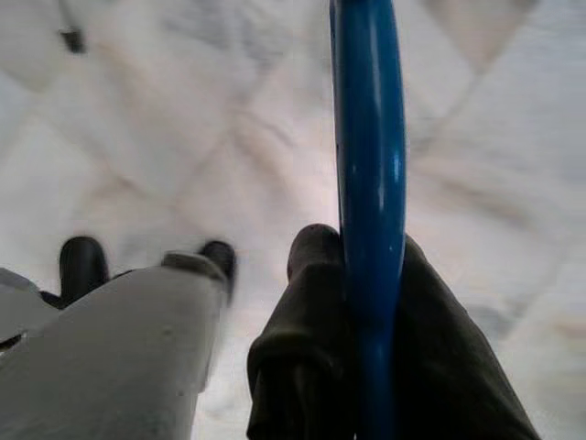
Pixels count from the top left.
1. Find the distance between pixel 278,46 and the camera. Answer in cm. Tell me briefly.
From the viewpoint of this photo, pixel 278,46 is 55.3 centimetres away.
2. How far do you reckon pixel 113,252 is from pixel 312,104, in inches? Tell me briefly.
A string stretched from pixel 113,252 to pixel 312,104 would measure 14.7 inches.
